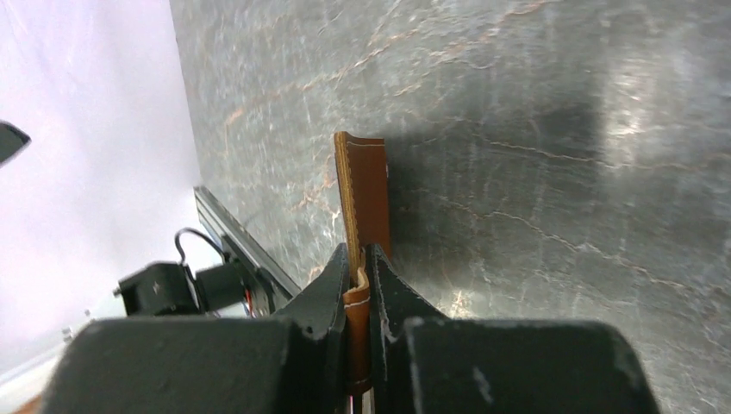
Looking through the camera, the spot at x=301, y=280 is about 380 mm away.
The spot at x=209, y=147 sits 579 mm from the camera.
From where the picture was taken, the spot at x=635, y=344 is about 126 mm away.
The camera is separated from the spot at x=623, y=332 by 129 mm.
